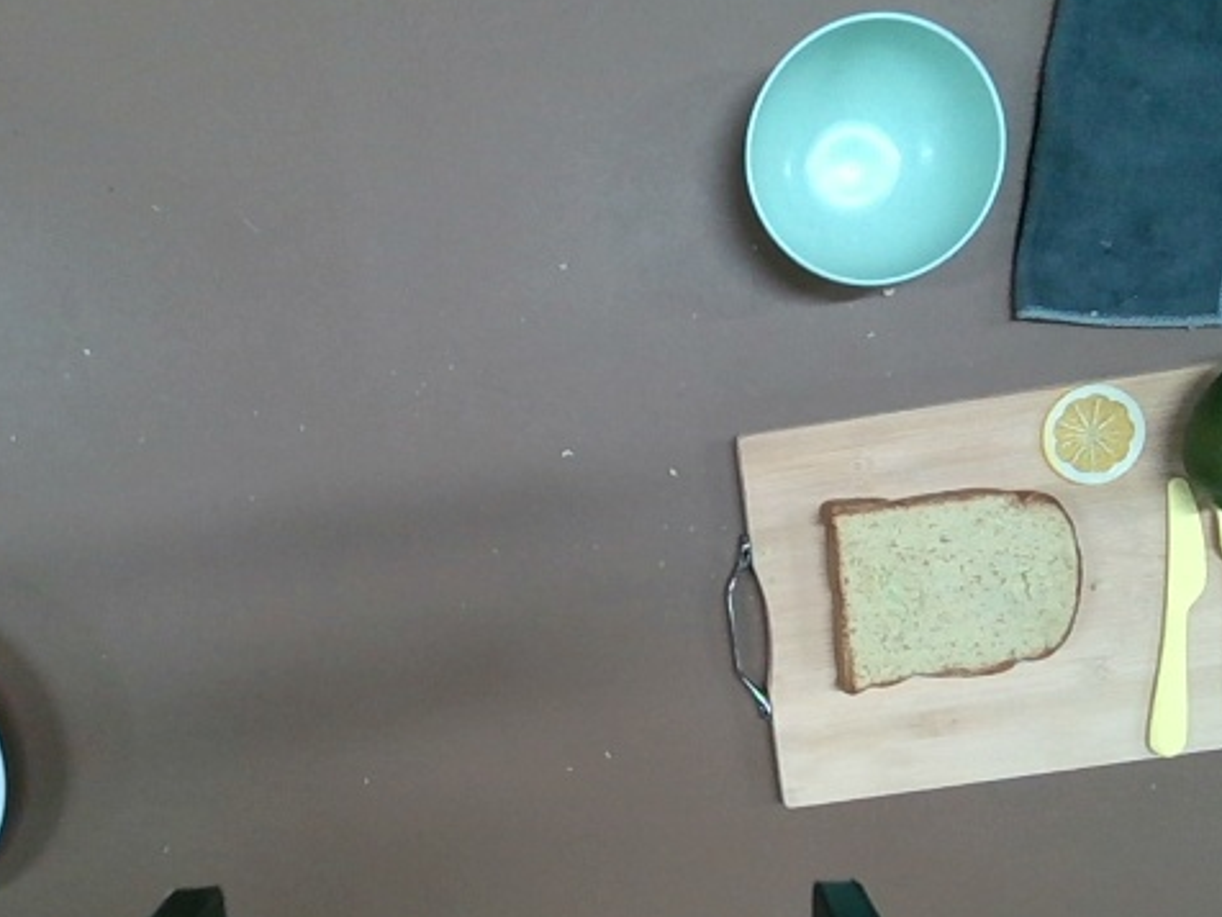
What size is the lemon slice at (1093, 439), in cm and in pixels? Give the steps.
True size ≈ 5.8 cm
Edges: (1093, 384), (1093, 484)
Size in the image = 484 − 384 = 100 px
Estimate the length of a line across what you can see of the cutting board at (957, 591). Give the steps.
True size ≈ 23.9 cm
Edges: (767, 615), (1164, 565)
Size in the image = √((1164 − 767)² + (615 − 565)²) = 400 px
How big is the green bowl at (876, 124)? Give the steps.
True size ≈ 13.4 cm
Edges: (779, 245), (971, 52)
Size in the image = √((971 − 779)² + (245 − 52)²) = 272 px
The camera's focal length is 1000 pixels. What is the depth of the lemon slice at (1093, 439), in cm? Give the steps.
Depth = focal length × true size / size in the image = 1000 × 5.8 / 100 = 58.0 cm
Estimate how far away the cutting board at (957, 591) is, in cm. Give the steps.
Depth = focal length × true size / size in the image = 1000 × 23.9 / 400 = 59.8 cm
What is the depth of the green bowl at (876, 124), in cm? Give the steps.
Depth = focal length × true size / size in the image = 1000 × 13.4 / 272 = 49.3 cm
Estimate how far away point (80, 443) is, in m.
0.602
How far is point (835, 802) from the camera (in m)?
0.632
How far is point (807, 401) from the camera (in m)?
0.587
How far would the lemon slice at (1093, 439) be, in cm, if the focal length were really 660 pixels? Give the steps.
Depth = focal length × true size / size in the image = 660 × 5.8 / 100 = 38.3 cm
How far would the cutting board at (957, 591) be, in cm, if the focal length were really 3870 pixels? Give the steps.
Depth = focal length × true size / size in the image = 3870 × 23.9 / 400 = 231.2 cm
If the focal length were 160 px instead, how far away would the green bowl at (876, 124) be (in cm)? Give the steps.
Depth = focal length × true size / size in the image = 160 × 13.4 / 272 = 7.9 cm
